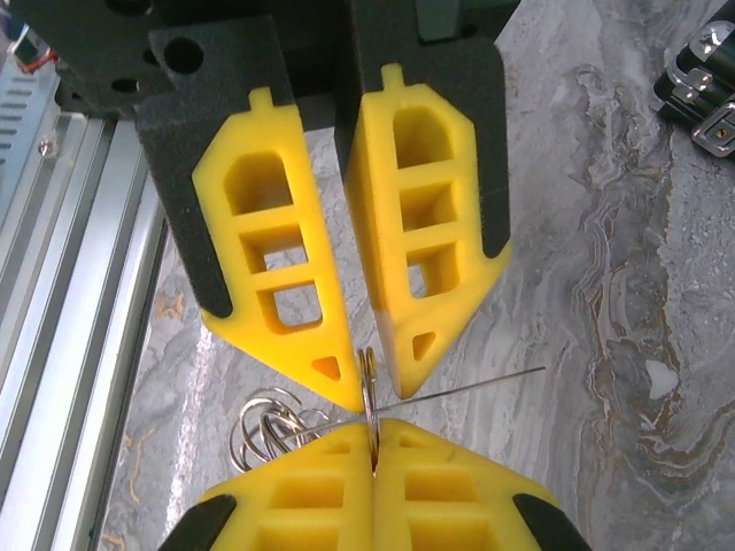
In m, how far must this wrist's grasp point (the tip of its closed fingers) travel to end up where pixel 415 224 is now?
0.047

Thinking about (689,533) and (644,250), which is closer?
(689,533)

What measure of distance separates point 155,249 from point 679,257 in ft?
1.054

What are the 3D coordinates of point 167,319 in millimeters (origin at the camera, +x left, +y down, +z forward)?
(115, 25, 254)

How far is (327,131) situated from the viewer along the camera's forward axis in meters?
0.299

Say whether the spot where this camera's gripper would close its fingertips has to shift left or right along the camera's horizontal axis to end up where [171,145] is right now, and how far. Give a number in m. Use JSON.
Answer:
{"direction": "left", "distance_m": 0.033}

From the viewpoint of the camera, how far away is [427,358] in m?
0.091

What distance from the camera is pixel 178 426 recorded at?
9.23 inches

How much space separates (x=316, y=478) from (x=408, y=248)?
0.139 feet

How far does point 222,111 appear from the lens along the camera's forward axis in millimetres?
72

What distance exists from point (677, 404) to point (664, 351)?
0.096 ft

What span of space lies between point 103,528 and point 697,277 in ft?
1.171

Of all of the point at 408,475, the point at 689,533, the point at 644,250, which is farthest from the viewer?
the point at 644,250

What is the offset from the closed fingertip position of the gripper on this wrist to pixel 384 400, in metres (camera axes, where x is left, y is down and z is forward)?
(-0.007, 0.032, 0.149)

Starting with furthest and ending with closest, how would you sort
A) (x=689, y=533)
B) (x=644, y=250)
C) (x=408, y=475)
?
(x=644, y=250) → (x=689, y=533) → (x=408, y=475)

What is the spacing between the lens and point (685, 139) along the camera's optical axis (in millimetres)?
305

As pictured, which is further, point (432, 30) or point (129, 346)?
point (129, 346)

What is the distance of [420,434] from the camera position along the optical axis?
83 millimetres

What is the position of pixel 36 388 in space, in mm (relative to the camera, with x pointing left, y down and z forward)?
(180, 61, 240)

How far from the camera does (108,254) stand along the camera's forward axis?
26.8cm

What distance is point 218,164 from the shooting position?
0.074 m

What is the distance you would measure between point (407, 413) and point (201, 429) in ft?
0.356

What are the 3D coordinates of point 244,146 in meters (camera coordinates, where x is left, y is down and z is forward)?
(0.021, -0.021, 0.074)

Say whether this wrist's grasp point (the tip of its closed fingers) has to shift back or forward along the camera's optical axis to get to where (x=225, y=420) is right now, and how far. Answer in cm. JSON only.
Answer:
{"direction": "forward", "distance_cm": 14.3}

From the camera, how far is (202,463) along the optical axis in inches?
9.00

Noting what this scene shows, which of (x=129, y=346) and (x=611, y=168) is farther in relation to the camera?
(x=611, y=168)
